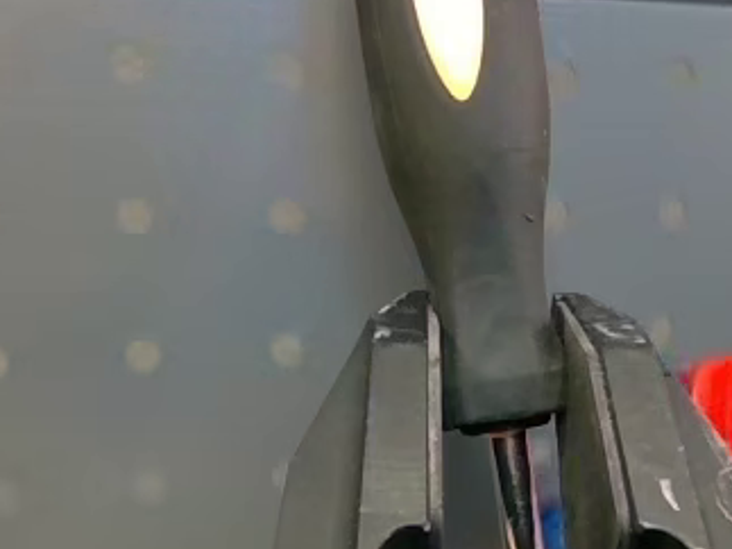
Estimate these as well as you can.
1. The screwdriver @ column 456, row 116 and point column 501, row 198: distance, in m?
Somewhere around 0.011 m.
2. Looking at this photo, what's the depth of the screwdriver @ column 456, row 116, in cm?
Maybe 10.7 cm.
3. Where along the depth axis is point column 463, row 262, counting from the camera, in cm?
Roughly 11.1 cm from the viewpoint.
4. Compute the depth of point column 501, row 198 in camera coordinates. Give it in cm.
The camera is 11.0 cm from point column 501, row 198.
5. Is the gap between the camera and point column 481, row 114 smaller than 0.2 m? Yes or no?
yes
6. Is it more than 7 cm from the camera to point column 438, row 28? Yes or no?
yes
